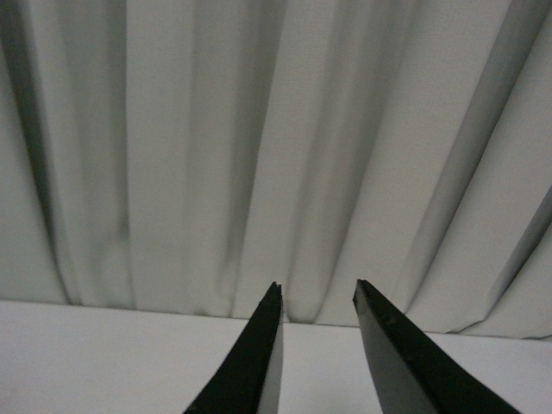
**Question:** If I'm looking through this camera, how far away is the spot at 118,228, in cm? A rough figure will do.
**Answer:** Approximately 45 centimeters

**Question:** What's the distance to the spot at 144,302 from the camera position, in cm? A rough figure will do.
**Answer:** Approximately 49 centimeters

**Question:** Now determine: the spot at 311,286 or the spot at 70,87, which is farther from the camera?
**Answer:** The spot at 311,286

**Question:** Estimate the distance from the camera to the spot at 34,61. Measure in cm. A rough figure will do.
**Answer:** Approximately 33 centimeters

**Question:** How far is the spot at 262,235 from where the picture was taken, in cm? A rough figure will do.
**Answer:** Approximately 43 centimeters

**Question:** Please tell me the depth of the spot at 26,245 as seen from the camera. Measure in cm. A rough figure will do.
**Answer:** Approximately 44 centimeters

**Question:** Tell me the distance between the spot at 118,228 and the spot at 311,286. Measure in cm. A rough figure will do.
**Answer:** Approximately 27 centimeters

